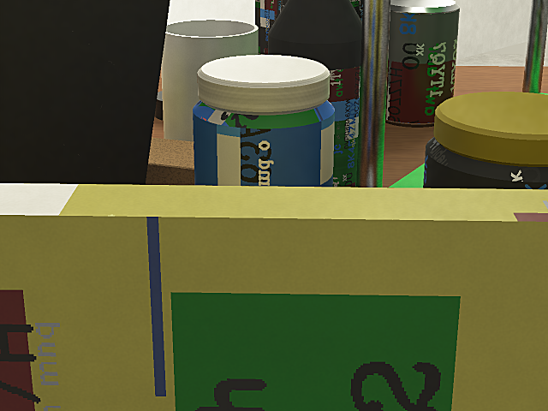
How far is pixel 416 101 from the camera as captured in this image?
0.871 meters

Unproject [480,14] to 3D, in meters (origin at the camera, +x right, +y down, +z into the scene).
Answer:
(1.112, -1.024, 5.146)

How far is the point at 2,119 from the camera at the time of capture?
1.687 feet

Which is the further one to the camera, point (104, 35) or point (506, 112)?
point (104, 35)

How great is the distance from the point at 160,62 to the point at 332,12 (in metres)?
0.133

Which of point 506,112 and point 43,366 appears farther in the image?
point 506,112

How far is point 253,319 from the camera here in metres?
0.213

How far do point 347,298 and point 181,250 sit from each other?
3.8cm

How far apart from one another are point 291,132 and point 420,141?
42.6 cm

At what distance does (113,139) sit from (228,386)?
37.1 cm

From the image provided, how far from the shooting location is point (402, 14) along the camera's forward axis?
0.848 meters

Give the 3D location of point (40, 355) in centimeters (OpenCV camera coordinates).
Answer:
(-5.3, 3.4, 21.8)

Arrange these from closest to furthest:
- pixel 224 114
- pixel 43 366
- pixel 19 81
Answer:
pixel 43 366 → pixel 224 114 → pixel 19 81

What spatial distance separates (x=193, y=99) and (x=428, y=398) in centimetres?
56.3

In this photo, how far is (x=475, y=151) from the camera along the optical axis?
0.424m

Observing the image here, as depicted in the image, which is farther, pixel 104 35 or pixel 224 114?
pixel 104 35

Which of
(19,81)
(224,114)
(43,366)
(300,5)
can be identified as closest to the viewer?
(43,366)

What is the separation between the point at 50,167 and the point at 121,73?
6.8 cm

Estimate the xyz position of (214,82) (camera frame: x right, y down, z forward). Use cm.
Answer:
(-2.7, -5.6, 43.6)

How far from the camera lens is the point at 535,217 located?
8.05 inches

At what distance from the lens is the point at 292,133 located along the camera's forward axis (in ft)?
1.427

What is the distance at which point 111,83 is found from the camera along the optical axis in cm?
54.7

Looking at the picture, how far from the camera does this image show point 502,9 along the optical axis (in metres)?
5.282
